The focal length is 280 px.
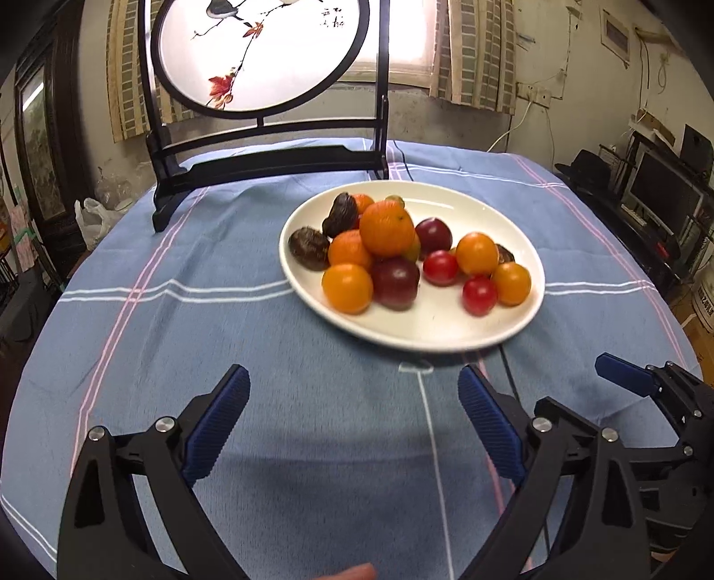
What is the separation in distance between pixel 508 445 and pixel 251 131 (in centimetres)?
41.9

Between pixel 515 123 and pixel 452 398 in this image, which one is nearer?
pixel 452 398

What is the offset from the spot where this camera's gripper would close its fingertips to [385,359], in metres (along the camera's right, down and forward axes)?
(0.023, 0.012, 0.061)

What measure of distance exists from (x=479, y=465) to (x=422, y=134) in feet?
3.686

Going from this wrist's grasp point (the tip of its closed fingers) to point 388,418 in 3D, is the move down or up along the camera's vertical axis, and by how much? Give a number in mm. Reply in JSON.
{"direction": "down", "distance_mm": 45}

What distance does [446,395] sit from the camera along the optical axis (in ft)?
0.564

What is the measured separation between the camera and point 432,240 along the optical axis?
0.242m

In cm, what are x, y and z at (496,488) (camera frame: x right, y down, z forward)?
(9.1, 12.4, 12.4)

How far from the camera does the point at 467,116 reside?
0.864 m

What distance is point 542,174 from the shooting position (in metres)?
0.488

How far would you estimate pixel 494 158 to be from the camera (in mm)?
535

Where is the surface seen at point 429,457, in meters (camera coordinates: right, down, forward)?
(0.047, 0.101, 0.143)

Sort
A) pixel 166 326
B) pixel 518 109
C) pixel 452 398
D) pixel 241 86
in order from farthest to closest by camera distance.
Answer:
pixel 518 109 > pixel 241 86 > pixel 166 326 > pixel 452 398

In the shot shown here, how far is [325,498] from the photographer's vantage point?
12.6cm

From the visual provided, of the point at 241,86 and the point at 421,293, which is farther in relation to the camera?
the point at 241,86

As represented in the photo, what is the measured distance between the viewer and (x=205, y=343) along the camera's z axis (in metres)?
0.197

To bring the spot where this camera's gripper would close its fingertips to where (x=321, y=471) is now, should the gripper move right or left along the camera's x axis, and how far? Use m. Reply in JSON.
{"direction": "left", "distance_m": 0.019}

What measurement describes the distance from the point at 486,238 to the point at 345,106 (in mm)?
946

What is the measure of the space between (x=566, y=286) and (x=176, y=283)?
1.385 ft

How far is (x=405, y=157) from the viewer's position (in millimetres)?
481

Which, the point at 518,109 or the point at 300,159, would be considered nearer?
the point at 300,159

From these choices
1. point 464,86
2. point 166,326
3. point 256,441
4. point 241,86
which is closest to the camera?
point 256,441

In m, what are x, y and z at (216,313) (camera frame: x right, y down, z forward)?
(-0.120, 0.017, 0.219)

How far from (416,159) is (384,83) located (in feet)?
0.696

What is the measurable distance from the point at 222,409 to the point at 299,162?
1.198 feet

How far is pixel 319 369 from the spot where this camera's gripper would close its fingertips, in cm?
6.3

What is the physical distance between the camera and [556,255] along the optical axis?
11.21 inches
